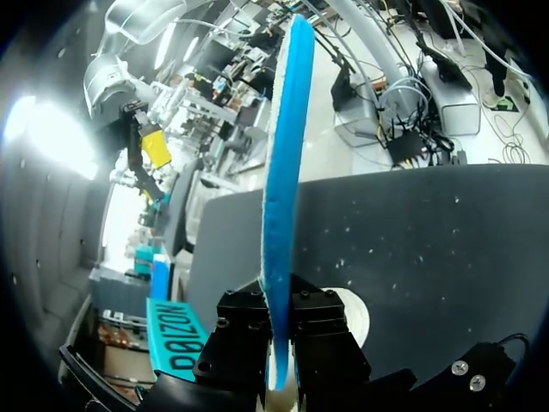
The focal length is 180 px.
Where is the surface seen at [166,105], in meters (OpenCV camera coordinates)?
(-1.041, -0.969, 1.318)

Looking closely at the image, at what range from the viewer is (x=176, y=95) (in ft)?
4.425

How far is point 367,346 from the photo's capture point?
0.121 meters

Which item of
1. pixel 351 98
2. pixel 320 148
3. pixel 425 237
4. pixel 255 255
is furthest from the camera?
pixel 320 148

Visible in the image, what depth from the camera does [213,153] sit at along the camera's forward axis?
10.072 feet

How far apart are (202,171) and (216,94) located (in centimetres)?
147.4

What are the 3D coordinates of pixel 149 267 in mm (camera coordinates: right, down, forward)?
(-1279, 610, 1446)

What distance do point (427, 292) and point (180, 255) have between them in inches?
53.50

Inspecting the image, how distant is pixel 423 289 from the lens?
105 mm

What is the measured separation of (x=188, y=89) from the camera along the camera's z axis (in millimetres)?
1486

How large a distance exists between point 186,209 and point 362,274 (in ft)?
3.845

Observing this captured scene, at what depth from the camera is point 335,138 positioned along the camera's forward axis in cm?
124.4

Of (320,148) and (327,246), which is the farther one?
(320,148)

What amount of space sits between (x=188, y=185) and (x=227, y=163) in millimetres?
1771

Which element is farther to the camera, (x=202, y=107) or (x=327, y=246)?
(x=202, y=107)

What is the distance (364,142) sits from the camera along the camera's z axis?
87.5cm

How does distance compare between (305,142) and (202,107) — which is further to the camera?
(202,107)

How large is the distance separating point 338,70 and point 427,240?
2064mm

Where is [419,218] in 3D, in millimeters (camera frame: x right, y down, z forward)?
(134, 10, 129)

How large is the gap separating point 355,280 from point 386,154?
882mm

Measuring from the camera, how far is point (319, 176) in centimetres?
125.4

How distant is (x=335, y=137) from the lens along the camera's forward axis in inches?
49.06

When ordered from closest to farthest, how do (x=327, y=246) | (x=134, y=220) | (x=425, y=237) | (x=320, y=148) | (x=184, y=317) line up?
(x=425, y=237) < (x=327, y=246) < (x=184, y=317) < (x=320, y=148) < (x=134, y=220)
